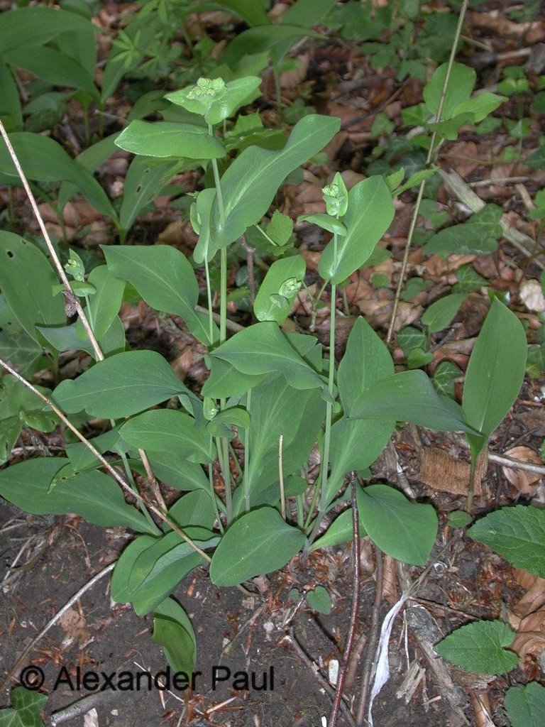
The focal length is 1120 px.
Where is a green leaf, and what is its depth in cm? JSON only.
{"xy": [262, 180], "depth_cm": 82.0}
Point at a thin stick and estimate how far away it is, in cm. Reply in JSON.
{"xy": [281, 476], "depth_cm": 89.4}
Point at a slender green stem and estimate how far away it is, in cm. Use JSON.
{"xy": [246, 457], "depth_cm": 89.4}
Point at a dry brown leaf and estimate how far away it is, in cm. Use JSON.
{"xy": [449, 472], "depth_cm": 102.8}
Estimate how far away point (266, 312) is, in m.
0.844
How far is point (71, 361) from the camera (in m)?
1.222
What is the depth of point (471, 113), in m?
0.961
